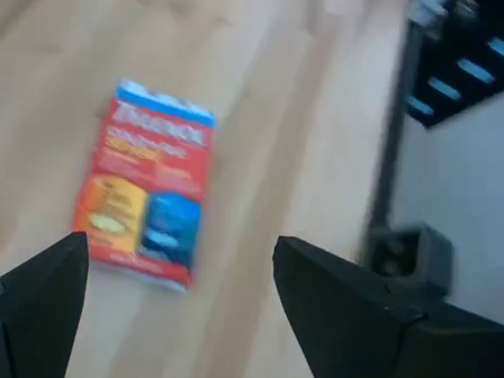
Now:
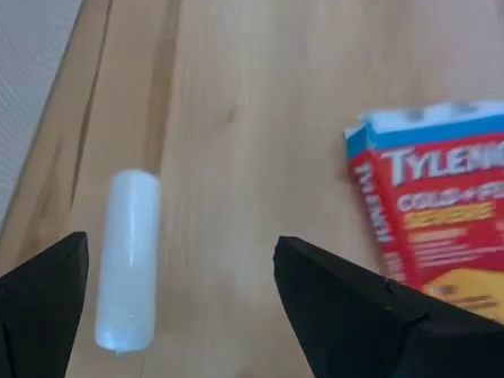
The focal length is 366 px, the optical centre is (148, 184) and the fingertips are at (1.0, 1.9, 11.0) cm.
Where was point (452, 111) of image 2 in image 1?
[174, 101]
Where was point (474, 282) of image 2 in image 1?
[124, 188]
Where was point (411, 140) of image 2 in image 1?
[139, 101]
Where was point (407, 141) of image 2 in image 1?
[137, 101]
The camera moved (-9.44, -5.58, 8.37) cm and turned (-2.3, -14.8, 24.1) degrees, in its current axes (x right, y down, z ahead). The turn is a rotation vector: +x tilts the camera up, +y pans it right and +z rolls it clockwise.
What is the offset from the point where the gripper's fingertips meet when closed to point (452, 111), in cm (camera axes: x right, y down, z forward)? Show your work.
In image 1: (174, 101)
Lens distortion: small
Corrected for the turn = (174, 101) rotated by (2.3, 14.8, -24.1) degrees = (229, 58)
Parallax in x = 229 - 452 = -223 px
Pixels from centre = 229 - 148 = 81 px
Depth = (focal length * move right - pixels from centre * move ahead) / parallax = (366 * (-9.44) - 81 * 8.37) / (-223) = (-3455.04 - 677.97) / (-223) = -4133.01 / (-223) = 18.5 cm
Right of the camera ≈ 15.6 cm
Down from the camera ≈ -3.8 cm
Offset = (right, down, depth) - fingertips = (15.6, -3.8, 18.5) - (1.0, 1.9, 11.0) = (14.6, -5.7, 7.5) cm
Is that point where the fingertips would close? no
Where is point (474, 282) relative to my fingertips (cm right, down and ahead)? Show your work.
In image 1: (124, 188)
Lens distortion: small
Corrected for the turn = (124, 188) rotated by (2.3, 14.8, -24.1) degrees = (217, 163)
Parallax in x = 217 - 474 = -257 px
Pixels from centre = 217 - 148 = 69 px
Depth = (focal length * move right - pixels from centre * move ahead) / parallax = (366 * (-9.44) - 69 * 8.37) / (-257) = (-3455.04 - 577.53) / (-257) = -4032.57 / (-257) = 15.7 cm
Right of the camera ≈ 14.2 cm
Down from the camera ≈ 4.3 cm
Offset = (right, down, depth) - fingertips = (14.2, 4.3, 15.7) - (1.0, 1.9, 11.0) = (13.2, 2.4, 4.7) cm
Is that point where the fingertips would close? no
